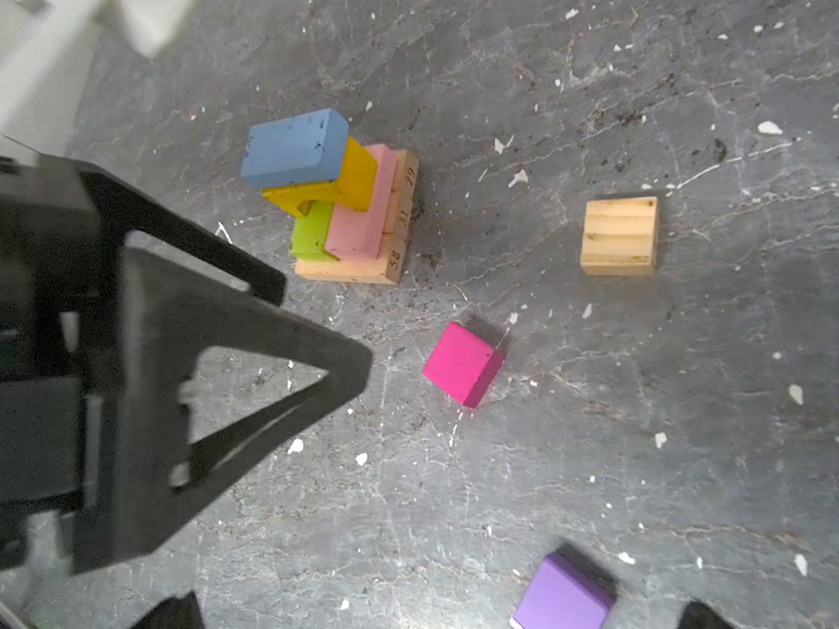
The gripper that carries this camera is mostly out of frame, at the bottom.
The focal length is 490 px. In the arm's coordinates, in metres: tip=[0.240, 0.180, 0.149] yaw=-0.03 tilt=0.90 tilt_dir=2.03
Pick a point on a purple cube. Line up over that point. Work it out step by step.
Purple cube: pixel (561, 613)
Going straight down, the gripper lands at: (596, 554)
Gap right in the picture: about -0.012 m
Gap up in the picture: about -0.020 m
Picture right, in the arm's axes = (cos(yaw), sin(yaw)) = (cos(-0.03), sin(-0.03)) = (1.000, -0.030)
Picture up, in the arm's axes = (-sin(yaw), cos(yaw)) = (0.030, 1.000)
Move = gap right * picture right + gap up * picture up = -0.012 * (1.000, -0.030) + (-0.020) * (0.030, 1.000) = (-0.013, -0.020) m
New position = tip + move = (0.240, 0.180) + (-0.013, -0.020) = (0.227, 0.160) m
Distance to move = sqrt((-0.013)^2 + (-0.020)^2) = 0.024 m
Lined up before the move (within 0.02 m)? 0.024 >= 0.02, so no
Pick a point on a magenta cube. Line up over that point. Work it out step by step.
Magenta cube: pixel (462, 365)
Going straight down, the gripper lands at: (596, 554)
Gap right in the picture: about -0.052 m
Gap up in the picture: about 0.079 m
Picture right, in the arm's axes = (cos(yaw), sin(yaw)) = (cos(-0.03), sin(-0.03)) = (1.000, -0.030)
Picture up, in the arm's axes = (-sin(yaw), cos(yaw)) = (0.030, 1.000)
Move = gap right * picture right + gap up * picture up = -0.052 * (1.000, -0.030) + 0.079 * (0.030, 1.000) = (-0.050, 0.081) m
New position = tip + move = (0.240, 0.180) + (-0.050, 0.081) = (0.190, 0.261) m
Distance to move = sqrt((-0.050)^2 + 0.081^2) = 0.095 m
Lined up before the move (within 0.02 m)? 0.095 >= 0.02, so no
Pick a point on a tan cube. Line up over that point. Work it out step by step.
Tan cube: pixel (620, 223)
Going straight down, the gripper lands at: (596, 554)
Gap right in the picture: about 0.027 m
Gap up in the picture: about 0.130 m
Picture right, in the arm's axes = (cos(yaw), sin(yaw)) = (cos(-0.03), sin(-0.03)) = (1.000, -0.030)
Picture up, in the arm's axes = (-sin(yaw), cos(yaw)) = (0.030, 1.000)
Move = gap right * picture right + gap up * picture up = 0.027 * (1.000, -0.030) + 0.130 * (0.030, 1.000) = (0.031, 0.129) m
New position = tip + move = (0.240, 0.180) + (0.031, 0.129) = (0.271, 0.309) m
Distance to move = sqrt(0.031^2 + 0.129^2) = 0.133 m
Lined up before the move (within 0.02 m)? 0.133 >= 0.02, so no
